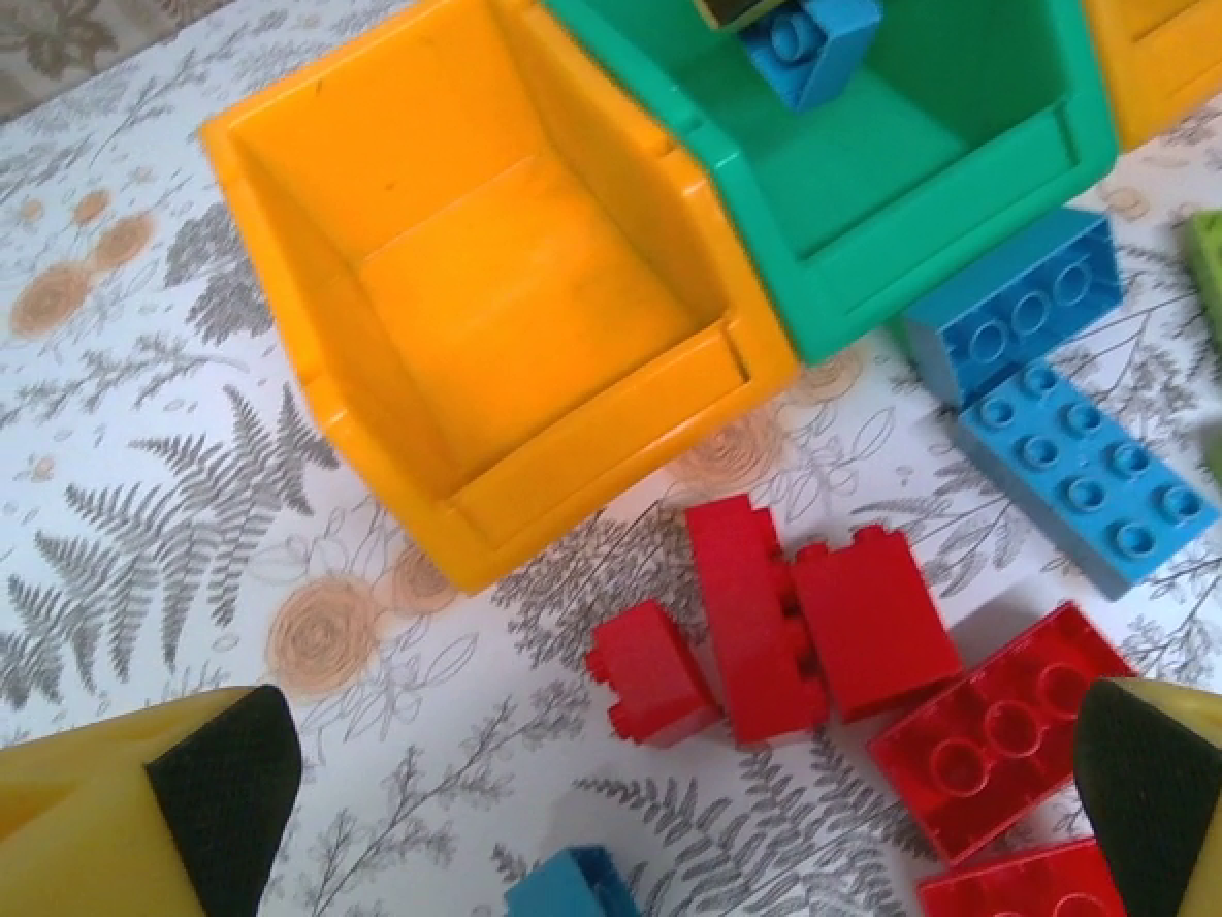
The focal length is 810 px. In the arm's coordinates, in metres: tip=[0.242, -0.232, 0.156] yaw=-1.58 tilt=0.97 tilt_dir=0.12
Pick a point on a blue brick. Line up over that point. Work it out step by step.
Blue brick: at (1095, 488)
Where the gripper would land: (778, 805)
Error right in the picture: about 0.091 m
Error up in the picture: about 0.074 m
Picture right, in the arm's axes = (cos(yaw), sin(yaw)) = (cos(-1.58), sin(-1.58)) = (-0.009, -1.000)
Picture up, in the arm's axes = (-sin(yaw), cos(yaw)) = (1.000, -0.009)
Move = error right * picture right + error up * picture up = 0.091 * (-0.009, -1.000) + 0.074 * (1.000, -0.009) = (0.073, -0.092) m
New position = tip + move = (0.242, -0.232) + (0.073, -0.092) = (0.315, -0.324) m
Length of the move = sqrt(0.073^2 + (-0.092)^2) = 0.117 m
Lined up before the move (within 0.02 m)? 0.117 >= 0.02, so no
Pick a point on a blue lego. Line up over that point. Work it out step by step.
Blue lego: at (1047, 281)
Where the gripper would land: (778, 805)
Error right in the picture: about 0.093 m
Error up in the picture: about 0.139 m
Picture right, in the arm's axes = (cos(yaw), sin(yaw)) = (cos(-1.58), sin(-1.58)) = (-0.009, -1.000)
Picture up, in the arm's axes = (-sin(yaw), cos(yaw)) = (1.000, -0.009)
Move = error right * picture right + error up * picture up = 0.093 * (-0.009, -1.000) + 0.139 * (1.000, -0.009) = (0.138, -0.094) m
New position = tip + move = (0.242, -0.232) + (0.138, -0.094) = (0.380, -0.326) m
Length of the move = sqrt(0.138^2 + (-0.094)^2) = 0.167 m
Lined up before the move (within 0.02 m)? 0.167 >= 0.02, so no
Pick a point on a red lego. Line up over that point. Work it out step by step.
Red lego: at (983, 750)
Where the gripper would land: (778, 805)
Error right in the picture: about 0.052 m
Error up in the picture: about 0.009 m
Picture right, in the arm's axes = (cos(yaw), sin(yaw)) = (cos(-1.58), sin(-1.58)) = (-0.009, -1.000)
Picture up, in the arm's axes = (-sin(yaw), cos(yaw)) = (1.000, -0.009)
Move = error right * picture right + error up * picture up = 0.052 * (-0.009, -1.000) + 0.009 * (1.000, -0.009) = (0.009, -0.052) m
New position = tip + move = (0.242, -0.232) + (0.009, -0.052) = (0.251, -0.284) m
Length of the move = sqrt(0.009^2 + (-0.052)^2) = 0.053 m
Lined up before the move (within 0.02 m)? 0.053 >= 0.02, so no
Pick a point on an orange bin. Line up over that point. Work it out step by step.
Orange bin: at (521, 306)
Where the gripper would land: (778, 805)
Error right in the picture: about -0.085 m
Error up in the picture: about 0.173 m
Picture right, in the arm's axes = (cos(yaw), sin(yaw)) = (cos(-1.58), sin(-1.58)) = (-0.009, -1.000)
Picture up, in the arm's axes = (-sin(yaw), cos(yaw)) = (1.000, -0.009)
Move = error right * picture right + error up * picture up = -0.085 * (-0.009, -1.000) + 0.173 * (1.000, -0.009) = (0.174, 0.083) m
New position = tip + move = (0.242, -0.232) + (0.174, 0.083) = (0.416, -0.149) m
Length of the move = sqrt(0.174^2 + 0.083^2) = 0.193 m
Lined up before the move (within 0.02 m)? 0.193 >= 0.02, so no
